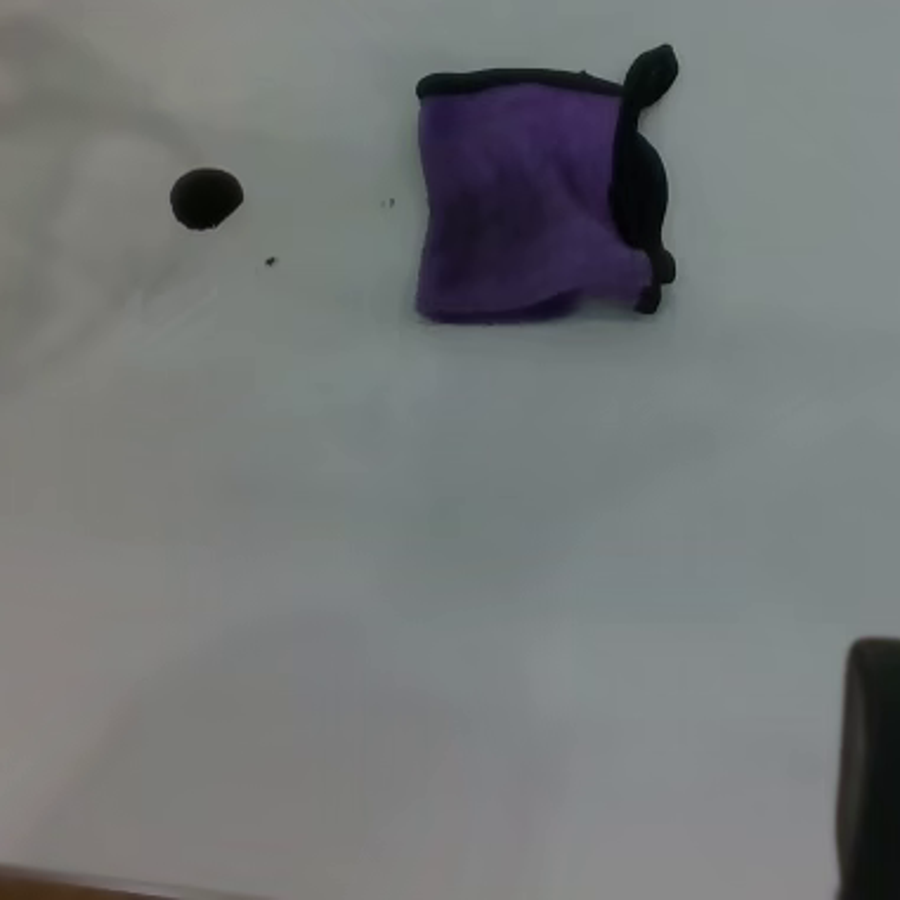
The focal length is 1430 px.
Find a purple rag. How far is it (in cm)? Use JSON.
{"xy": [544, 178], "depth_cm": 57.6}
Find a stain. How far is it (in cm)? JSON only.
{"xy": [209, 192], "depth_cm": 60.4}
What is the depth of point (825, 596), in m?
0.495
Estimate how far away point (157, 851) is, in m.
0.464
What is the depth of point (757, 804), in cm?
46.1
